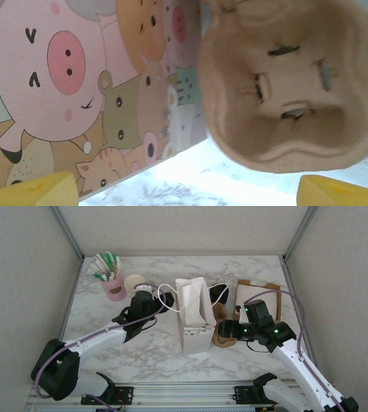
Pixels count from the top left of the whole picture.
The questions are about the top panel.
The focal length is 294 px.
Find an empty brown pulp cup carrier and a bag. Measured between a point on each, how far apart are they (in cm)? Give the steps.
Empty brown pulp cup carrier: at (282, 65), depth ≈ 21.0 cm
Bag: at (59, 43), depth ≈ 12.2 cm
Difference in the image plane ≈ 12.2 cm
Depth difference = 21.0 − 12.2 = 8.8 cm
Total distance = √(difference in the image plane² + depth difference²) = √(12.2² + 8.8²) = 15.0 cm
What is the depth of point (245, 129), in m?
0.200
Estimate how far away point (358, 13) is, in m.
0.155
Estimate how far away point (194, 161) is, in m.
0.268
